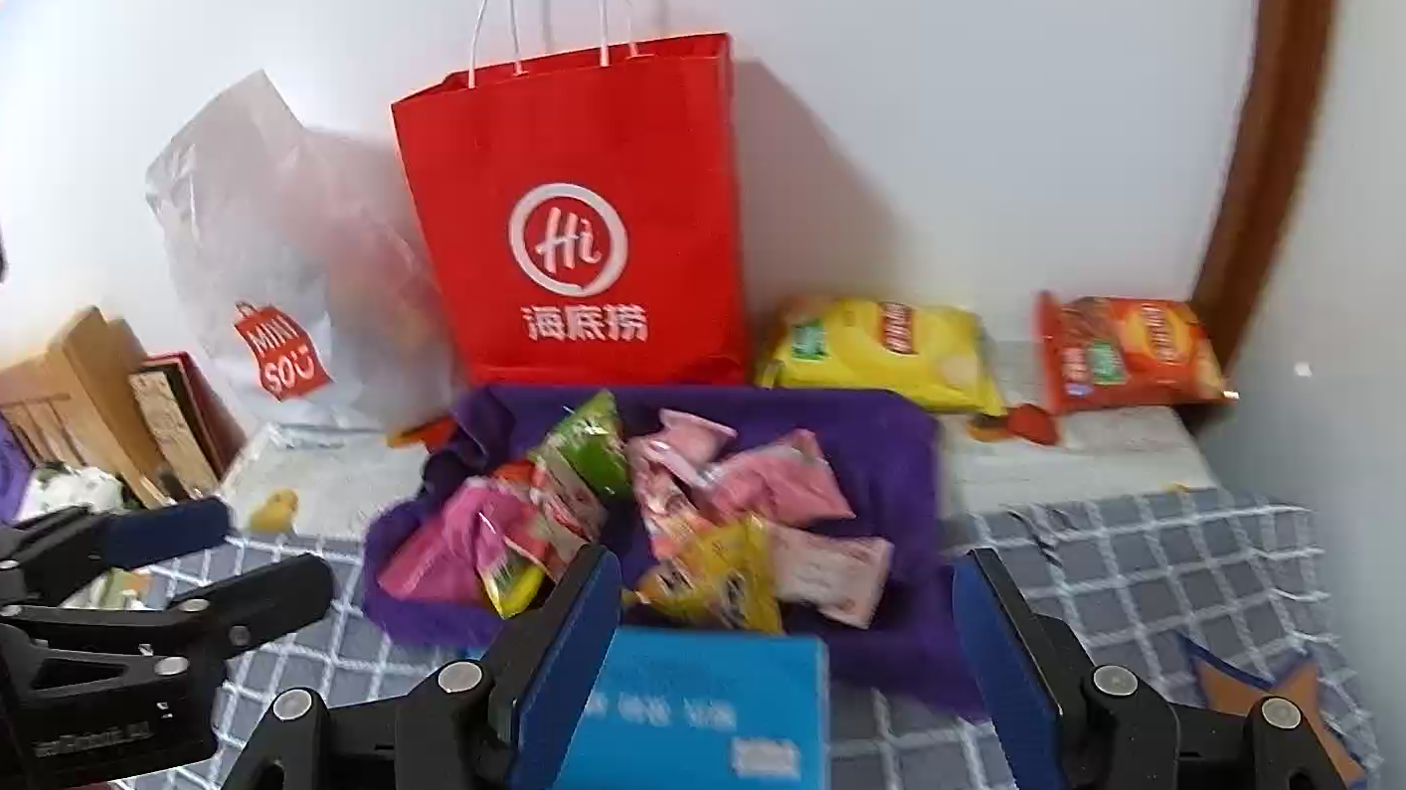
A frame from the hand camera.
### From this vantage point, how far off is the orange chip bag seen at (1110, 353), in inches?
18.7 in

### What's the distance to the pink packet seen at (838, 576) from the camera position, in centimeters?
32.7 cm

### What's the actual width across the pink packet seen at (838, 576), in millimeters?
43 mm

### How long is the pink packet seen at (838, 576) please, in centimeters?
6.2 cm

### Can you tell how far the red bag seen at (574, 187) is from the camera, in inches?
14.0 in

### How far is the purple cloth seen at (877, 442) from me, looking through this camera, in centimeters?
41.8 cm

